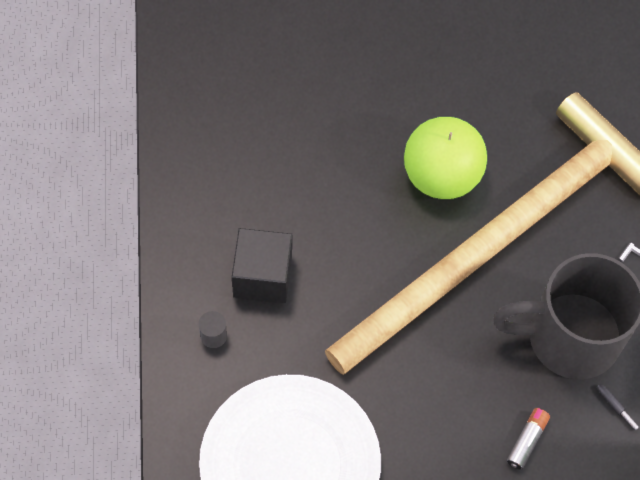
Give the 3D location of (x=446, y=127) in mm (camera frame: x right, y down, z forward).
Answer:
(106, -94, 1144)

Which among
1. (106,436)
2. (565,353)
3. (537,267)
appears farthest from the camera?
(106,436)

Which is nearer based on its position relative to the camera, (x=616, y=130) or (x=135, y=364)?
(x=616, y=130)

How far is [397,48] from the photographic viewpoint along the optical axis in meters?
1.252

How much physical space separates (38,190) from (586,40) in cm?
97.4

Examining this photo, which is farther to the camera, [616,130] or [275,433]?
[616,130]

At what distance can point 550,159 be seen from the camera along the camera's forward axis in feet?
3.957

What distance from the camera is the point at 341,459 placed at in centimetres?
108.1

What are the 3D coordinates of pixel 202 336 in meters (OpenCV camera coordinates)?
(-0.095, 0.078, 1.108)

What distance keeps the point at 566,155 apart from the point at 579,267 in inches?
5.88

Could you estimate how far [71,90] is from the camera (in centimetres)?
204.6

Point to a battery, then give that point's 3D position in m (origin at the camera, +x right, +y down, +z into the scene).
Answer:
[528, 438], at (0.165, 0.157, 1.082)

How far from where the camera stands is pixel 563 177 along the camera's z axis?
3.838 ft

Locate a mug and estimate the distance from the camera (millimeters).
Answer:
(586, 310), 1141 millimeters

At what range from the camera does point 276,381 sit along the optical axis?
1096 millimetres

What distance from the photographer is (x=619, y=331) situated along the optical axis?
113.1 cm

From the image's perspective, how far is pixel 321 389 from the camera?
1095mm

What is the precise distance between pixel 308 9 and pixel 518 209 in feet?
0.928

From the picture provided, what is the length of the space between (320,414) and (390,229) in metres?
0.179
